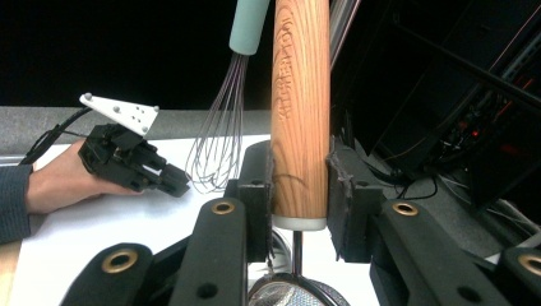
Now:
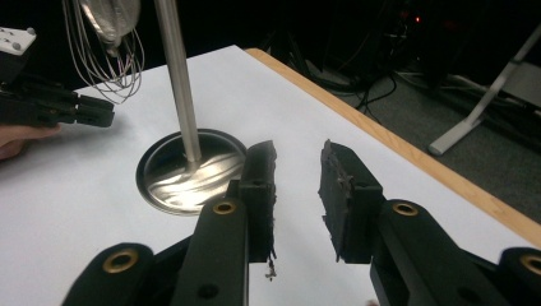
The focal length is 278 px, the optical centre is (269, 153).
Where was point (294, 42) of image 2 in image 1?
[349, 121]
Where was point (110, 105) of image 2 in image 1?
[187, 178]
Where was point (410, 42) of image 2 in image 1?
[462, 153]
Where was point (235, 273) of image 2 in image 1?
on the gripper
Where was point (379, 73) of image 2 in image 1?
[423, 173]
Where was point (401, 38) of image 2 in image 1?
[454, 148]
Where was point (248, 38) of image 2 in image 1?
hidden
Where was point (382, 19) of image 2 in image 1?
[441, 128]
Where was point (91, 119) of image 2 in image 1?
[169, 190]
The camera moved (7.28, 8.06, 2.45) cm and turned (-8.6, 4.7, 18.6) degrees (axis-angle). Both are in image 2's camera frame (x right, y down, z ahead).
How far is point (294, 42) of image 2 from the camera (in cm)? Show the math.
In image 1: (349, 121)
Lens distortion: small
With the camera's turn undone = (349, 121) rotated by (8.6, -4.7, -18.6) degrees = (306, 58)
Disparity in y = 58 − 42 = 16 px
Pixels from centre = 58 − 153 = -95 px
Depth = (focal length × move down − pixels from centre × move ahead) ÷ disparity = (278 × 8.06 − (-95) × 2.45) ÷ 16 = (2240.68 − (-232.75)) ÷ 16 = 2473.43 ÷ 16 = 154.6 cm
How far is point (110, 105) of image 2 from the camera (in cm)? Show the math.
In image 1: (187, 178)
Lens distortion: small
With the camera's turn undone = (187, 178) rotated by (8.6, -4.7, -18.6) degrees = (169, 166)
Disparity in y = 166 − 105 = 61 px
Pixels from centre = 166 − 153 = 13 px
Depth = (focal length × move down − pixels from centre × move ahead) ÷ disparity = (278 × 8.06 − 13 × 2.45) ÷ 61 = (2240.68 − 31.85) ÷ 61 = 2208.83 ÷ 61 = 36.2 cm
